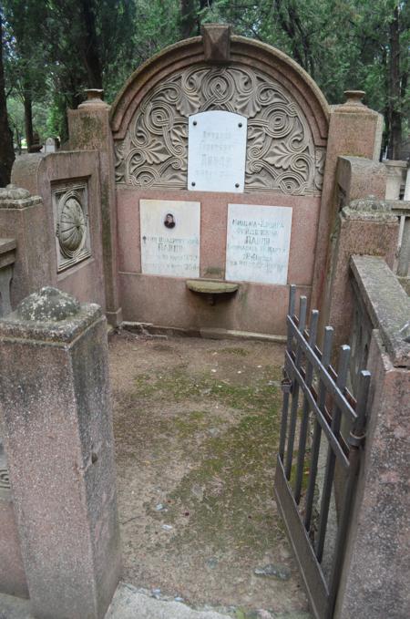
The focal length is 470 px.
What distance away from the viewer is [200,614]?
224 centimetres

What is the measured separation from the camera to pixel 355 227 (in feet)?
10.2

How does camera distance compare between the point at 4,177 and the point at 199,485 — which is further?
the point at 4,177

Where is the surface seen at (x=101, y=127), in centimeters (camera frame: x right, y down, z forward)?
(-116, -204, 530)

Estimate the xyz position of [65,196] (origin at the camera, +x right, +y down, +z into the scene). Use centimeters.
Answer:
(-138, -112, 468)

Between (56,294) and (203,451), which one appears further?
(203,451)

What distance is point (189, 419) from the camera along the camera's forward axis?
4.08m

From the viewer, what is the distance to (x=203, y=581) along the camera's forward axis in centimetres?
252

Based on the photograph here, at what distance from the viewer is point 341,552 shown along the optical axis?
6.12 feet

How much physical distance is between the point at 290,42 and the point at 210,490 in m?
12.7

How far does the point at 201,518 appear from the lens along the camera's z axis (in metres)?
2.97

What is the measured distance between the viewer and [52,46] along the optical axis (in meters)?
11.3

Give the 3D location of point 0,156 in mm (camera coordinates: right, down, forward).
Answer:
(-4056, -3035, 9398)

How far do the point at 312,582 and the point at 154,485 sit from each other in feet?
4.34

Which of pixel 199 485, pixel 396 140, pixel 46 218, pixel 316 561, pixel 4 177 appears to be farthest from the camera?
pixel 396 140

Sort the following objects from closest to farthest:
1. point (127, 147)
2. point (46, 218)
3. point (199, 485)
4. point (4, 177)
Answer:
1. point (199, 485)
2. point (46, 218)
3. point (127, 147)
4. point (4, 177)

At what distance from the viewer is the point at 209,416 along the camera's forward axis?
13.6 feet

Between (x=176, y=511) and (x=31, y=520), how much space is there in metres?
1.22

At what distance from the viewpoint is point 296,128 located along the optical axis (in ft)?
16.7

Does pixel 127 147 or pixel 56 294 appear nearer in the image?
pixel 56 294

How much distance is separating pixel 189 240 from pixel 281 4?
28.0 ft

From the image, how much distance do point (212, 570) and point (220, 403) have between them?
6.07 ft

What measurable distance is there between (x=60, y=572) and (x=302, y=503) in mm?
1534
